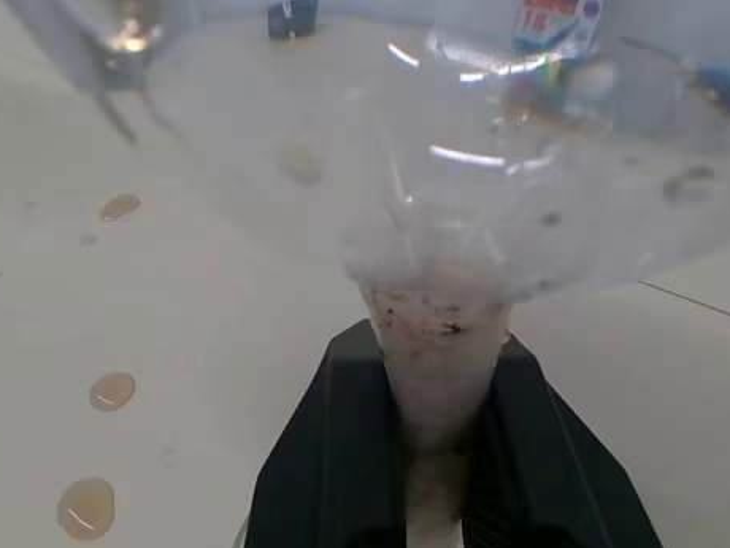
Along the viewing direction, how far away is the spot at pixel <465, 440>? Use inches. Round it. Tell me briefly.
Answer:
3 inches from the camera.
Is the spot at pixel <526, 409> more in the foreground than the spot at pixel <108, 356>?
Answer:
Yes
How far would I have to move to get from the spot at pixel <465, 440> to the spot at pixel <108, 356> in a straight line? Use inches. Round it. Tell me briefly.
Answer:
Looks like 4 inches.
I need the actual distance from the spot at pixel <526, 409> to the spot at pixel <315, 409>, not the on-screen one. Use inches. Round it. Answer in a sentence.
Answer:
I get 1 inch.
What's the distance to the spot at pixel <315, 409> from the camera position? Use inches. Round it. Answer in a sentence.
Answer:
I'd say 3 inches.
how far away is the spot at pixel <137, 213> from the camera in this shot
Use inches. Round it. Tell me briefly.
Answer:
Close to 7 inches.
